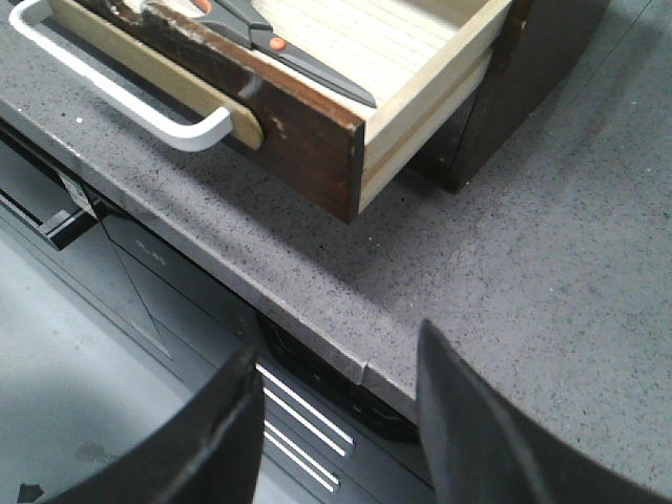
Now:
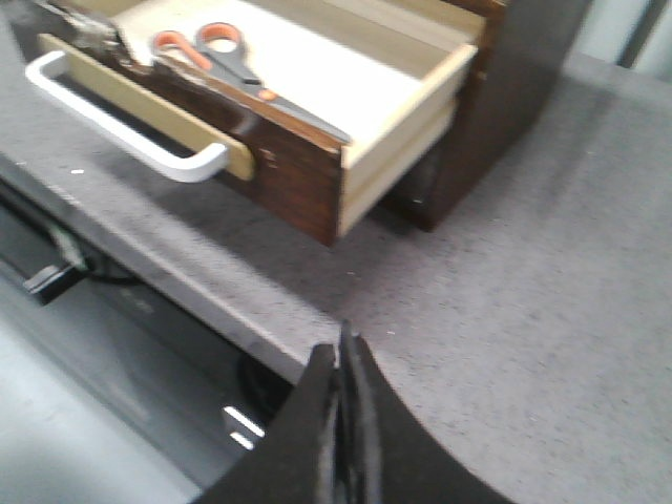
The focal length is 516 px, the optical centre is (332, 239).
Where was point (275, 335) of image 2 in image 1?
[288, 305]
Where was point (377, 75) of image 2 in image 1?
[404, 17]
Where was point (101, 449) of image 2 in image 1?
[126, 379]
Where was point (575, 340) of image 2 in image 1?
[608, 317]
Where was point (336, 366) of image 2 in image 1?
on the gripper
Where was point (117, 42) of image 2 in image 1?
out of view
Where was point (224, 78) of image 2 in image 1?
[226, 23]
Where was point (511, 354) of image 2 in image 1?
[538, 331]
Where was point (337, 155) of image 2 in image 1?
[354, 132]
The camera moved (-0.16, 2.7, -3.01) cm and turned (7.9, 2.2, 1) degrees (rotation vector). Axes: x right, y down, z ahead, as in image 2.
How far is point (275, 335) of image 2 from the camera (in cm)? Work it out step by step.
Match in image 1: (288, 305)
Lens distortion: small
With the camera's turn undone = (288, 305) rotated by (-7.9, -2.2, -1) degrees = (268, 380)
Shift in y = 380 - 335 = 45 px
Pixels from centre = 380 - 239 = 141 px
Depth = (focal length · move down - pixels from centre · move ahead) / shift = (516 · 2.7 - 141 · (-3.01)) / 45 = (1393.2 - (-424.41)) / 45 = 1817.61 / 45 = 40.4 cm
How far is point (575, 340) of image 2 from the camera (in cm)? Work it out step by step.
Match in image 1: (608, 317)
Lens distortion: small
With the camera's turn undone = (608, 317) rotated by (-7.9, -2.2, -1) degrees = (593, 385)
Shift in y = 385 - 340 = 45 px
Pixels from centre = 385 - 239 = 146 px
Depth = (focal length · move down - pixels from centre · move ahead) / shift = (516 · 2.7 - 146 · (-3.01)) / 45 = (1393.2 - (-439.46)) / 45 = 1832.66 / 45 = 40.7 cm
